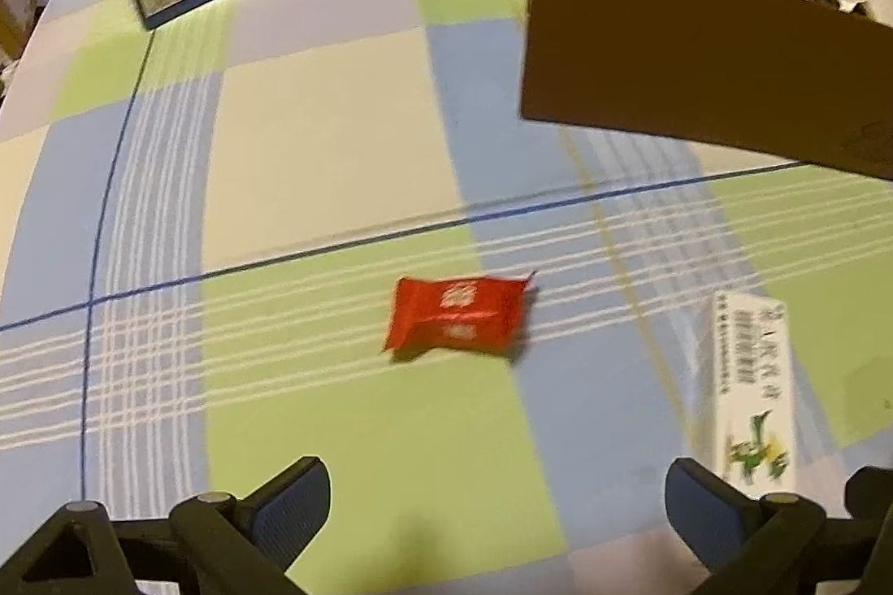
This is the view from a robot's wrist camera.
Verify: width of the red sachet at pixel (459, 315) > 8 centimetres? no
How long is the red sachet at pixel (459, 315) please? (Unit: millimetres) around 62 millimetres
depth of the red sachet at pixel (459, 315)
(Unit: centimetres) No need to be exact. around 26 centimetres
